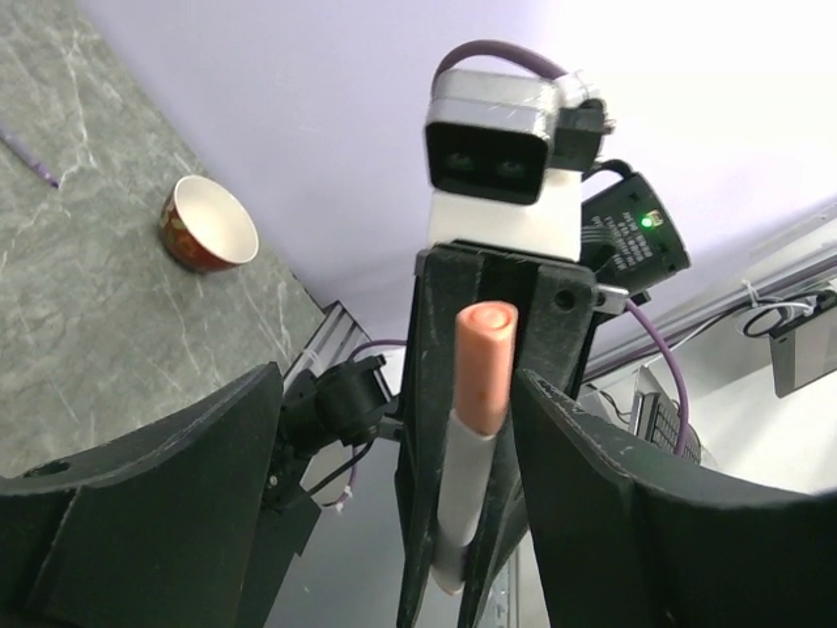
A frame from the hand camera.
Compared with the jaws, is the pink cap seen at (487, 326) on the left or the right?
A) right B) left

A)

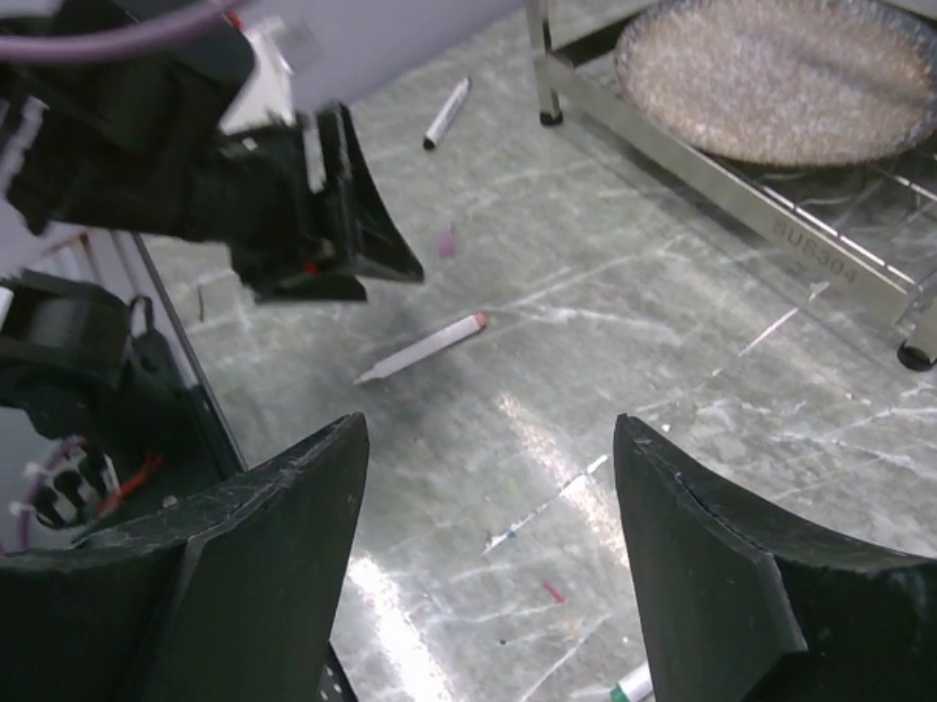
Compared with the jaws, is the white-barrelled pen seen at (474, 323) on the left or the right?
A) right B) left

B)

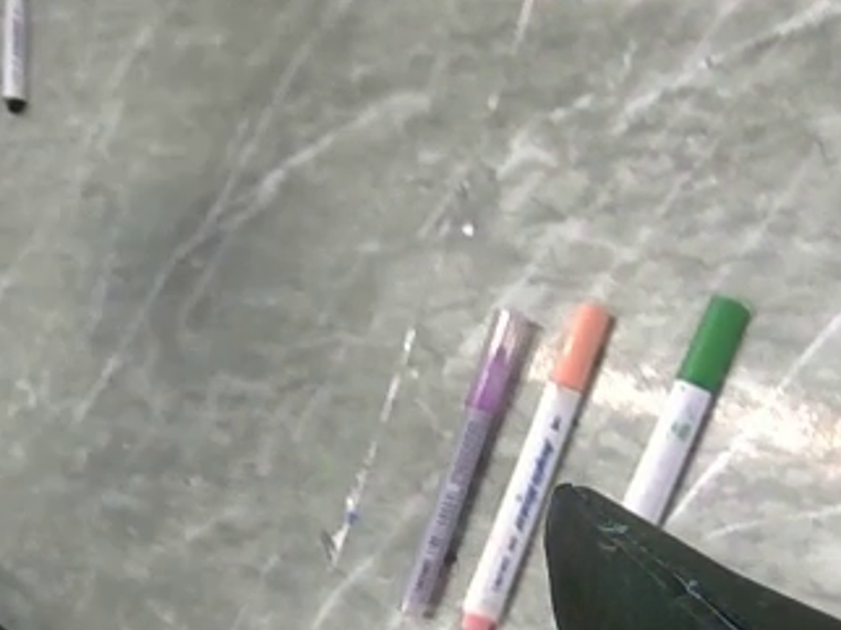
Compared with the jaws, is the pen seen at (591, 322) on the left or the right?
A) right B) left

A)

